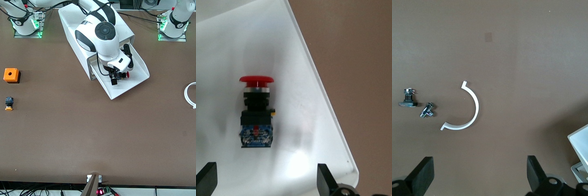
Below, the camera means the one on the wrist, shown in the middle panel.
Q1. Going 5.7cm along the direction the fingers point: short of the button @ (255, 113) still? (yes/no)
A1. no

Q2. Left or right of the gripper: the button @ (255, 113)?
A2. left

